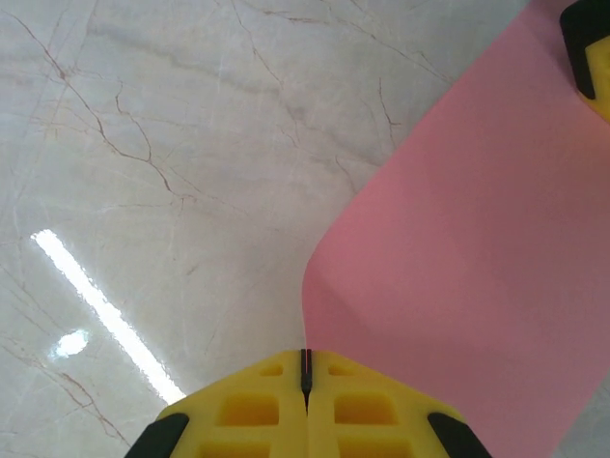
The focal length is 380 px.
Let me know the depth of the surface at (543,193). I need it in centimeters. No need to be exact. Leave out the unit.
12
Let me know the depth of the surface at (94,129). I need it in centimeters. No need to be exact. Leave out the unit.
12
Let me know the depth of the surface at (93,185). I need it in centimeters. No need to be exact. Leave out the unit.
12
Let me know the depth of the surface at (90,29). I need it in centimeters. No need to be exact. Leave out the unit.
12
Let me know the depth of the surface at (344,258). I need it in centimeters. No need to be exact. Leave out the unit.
12
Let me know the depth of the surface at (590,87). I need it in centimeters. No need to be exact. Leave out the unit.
12
